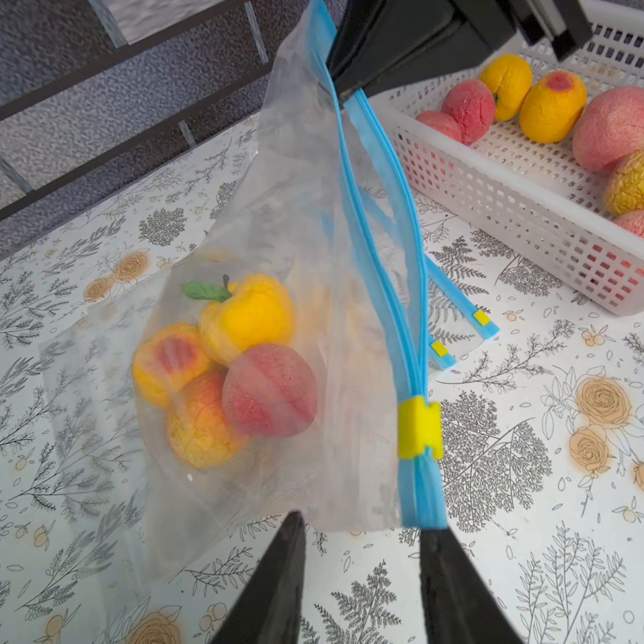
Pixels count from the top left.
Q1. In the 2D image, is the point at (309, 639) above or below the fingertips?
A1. In the 2D image, the point at (309, 639) is below the fingertips.

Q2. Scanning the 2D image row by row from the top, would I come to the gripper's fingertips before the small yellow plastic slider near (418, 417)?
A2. No.

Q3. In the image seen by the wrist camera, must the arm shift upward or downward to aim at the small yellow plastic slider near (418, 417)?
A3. Head up to aim at the small yellow plastic slider near (418, 417).

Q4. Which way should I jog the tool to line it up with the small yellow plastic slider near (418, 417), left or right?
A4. It's right for the small yellow plastic slider near (418, 417).

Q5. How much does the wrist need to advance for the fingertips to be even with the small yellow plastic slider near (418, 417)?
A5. 1.4 centimeters or so.

